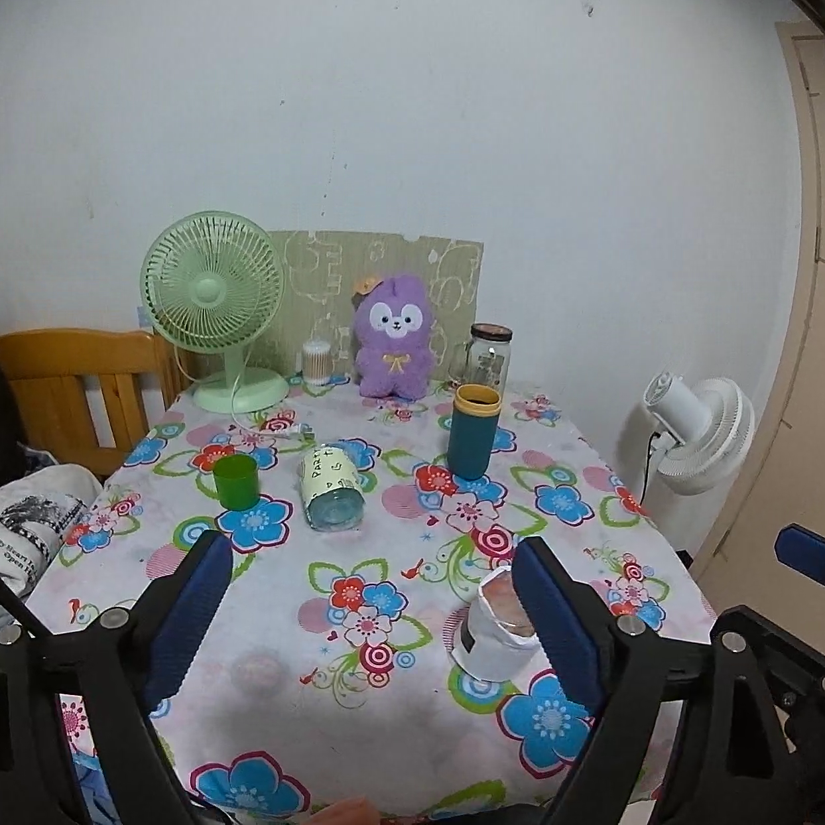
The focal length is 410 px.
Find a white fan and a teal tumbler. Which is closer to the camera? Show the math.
White fan: at (709, 422), depth ≈ 65.7 cm
Teal tumbler: at (477, 404), depth ≈ 46.5 cm
Depths: 46.5 < 65.7
Answer: teal tumbler
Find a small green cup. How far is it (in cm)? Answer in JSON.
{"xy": [237, 470], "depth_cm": 45.1}
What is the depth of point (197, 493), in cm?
46.5
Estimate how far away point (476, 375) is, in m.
0.685
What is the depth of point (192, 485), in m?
0.478
